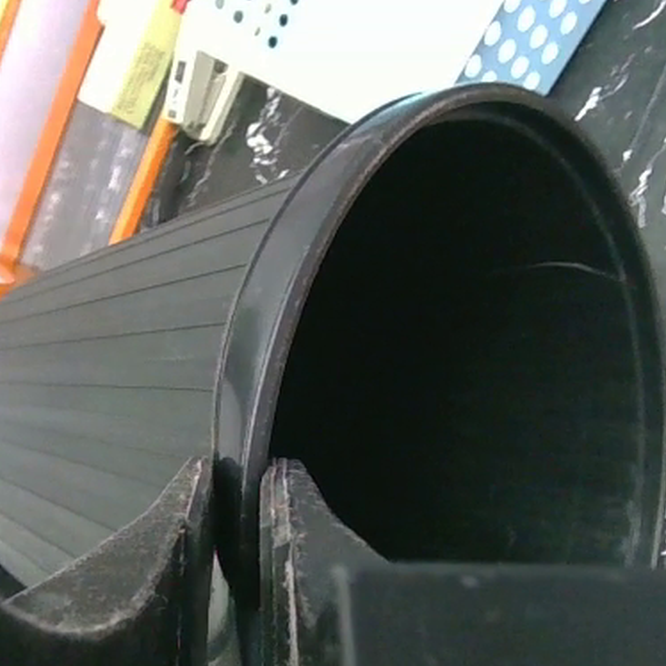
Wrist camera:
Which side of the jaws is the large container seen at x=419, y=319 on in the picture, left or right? right
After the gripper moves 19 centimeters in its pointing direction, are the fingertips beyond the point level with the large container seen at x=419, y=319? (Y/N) Y
